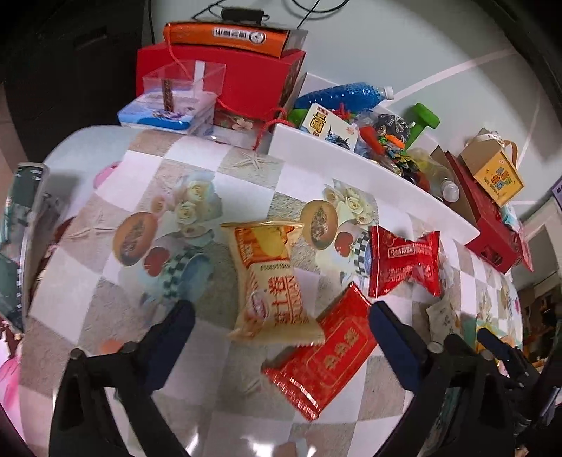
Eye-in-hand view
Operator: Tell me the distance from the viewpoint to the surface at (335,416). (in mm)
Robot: 134
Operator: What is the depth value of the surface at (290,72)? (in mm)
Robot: 282
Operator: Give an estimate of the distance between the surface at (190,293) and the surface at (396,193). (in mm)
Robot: 278
